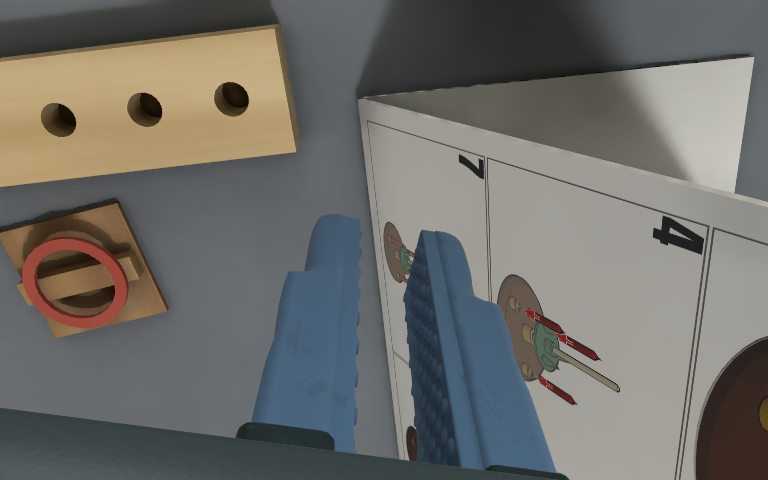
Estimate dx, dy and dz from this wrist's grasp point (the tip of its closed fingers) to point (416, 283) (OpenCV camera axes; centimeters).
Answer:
(0.8, 0.5, -1.3)

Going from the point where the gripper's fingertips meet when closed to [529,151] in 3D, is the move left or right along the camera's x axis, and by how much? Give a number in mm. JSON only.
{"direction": "right", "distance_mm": 49}

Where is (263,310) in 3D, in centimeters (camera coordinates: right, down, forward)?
(-6.9, 4.0, 35.2)

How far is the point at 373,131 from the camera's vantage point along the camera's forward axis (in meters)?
0.29

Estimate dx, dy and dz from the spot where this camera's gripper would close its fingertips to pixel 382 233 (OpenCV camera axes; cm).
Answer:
(-0.1, -0.8, 16.6)

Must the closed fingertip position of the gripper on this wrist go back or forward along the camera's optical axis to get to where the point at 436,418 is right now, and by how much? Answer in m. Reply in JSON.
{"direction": "back", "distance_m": 0.051}

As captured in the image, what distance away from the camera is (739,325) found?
0.16m

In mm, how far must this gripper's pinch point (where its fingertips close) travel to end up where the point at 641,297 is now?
84

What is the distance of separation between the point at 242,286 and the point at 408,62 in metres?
0.15

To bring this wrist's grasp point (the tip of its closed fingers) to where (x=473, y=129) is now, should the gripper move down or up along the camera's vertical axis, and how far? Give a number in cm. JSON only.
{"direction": "up", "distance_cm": 4.6}

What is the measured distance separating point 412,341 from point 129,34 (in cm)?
23.2

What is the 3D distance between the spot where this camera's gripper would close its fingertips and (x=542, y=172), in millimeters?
78

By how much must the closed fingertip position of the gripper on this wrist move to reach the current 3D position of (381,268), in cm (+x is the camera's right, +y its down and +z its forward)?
(-0.1, 1.1, 18.0)

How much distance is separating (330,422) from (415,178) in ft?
0.65

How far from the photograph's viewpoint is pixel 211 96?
0.916 ft

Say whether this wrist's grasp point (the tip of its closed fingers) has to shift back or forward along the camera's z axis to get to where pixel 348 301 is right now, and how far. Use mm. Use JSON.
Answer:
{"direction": "back", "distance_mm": 38}

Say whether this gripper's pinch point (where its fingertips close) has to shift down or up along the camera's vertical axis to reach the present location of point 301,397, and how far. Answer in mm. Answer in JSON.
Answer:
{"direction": "down", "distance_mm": 18}

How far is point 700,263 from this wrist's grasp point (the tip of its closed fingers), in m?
0.09

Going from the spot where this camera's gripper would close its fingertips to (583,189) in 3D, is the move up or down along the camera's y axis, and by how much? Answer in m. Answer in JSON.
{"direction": "up", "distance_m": 0.020}

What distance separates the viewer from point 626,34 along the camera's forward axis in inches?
11.60
